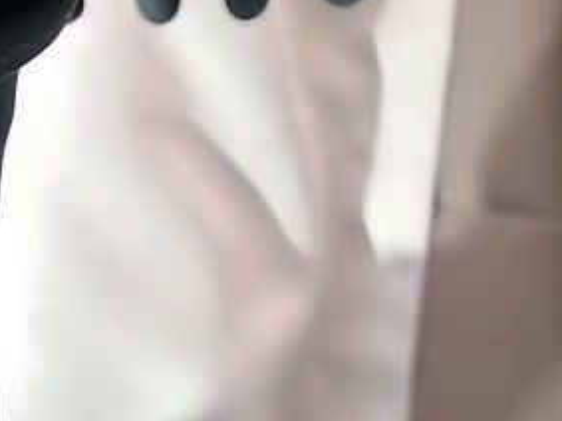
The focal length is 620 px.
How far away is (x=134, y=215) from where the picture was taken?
0.973 feet

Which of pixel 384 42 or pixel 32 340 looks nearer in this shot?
pixel 32 340

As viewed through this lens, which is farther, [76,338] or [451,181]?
[451,181]

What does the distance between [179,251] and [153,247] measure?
0.042 feet

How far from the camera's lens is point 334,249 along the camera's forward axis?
0.357 m

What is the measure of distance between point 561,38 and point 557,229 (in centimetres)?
10.7

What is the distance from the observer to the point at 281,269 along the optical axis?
32.8 cm

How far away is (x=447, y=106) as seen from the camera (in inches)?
14.94

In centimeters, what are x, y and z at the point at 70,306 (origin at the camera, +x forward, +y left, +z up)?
(28.4, 9.7, -4.5)

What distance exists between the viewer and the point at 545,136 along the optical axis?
366 mm

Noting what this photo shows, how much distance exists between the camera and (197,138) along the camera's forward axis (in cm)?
31.7

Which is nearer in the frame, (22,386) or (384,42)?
(22,386)

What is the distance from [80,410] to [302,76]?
205 mm

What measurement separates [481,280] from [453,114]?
0.094 meters

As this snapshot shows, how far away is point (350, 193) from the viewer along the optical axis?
0.368 metres

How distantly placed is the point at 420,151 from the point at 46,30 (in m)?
0.333

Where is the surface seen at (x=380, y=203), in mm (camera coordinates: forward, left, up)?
(374, -55, 5)

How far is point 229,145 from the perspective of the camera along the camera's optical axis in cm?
32.5

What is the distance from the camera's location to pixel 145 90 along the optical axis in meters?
0.311

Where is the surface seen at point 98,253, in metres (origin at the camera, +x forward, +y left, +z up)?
(0.290, 0.086, -0.021)

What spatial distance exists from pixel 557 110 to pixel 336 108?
11.3cm
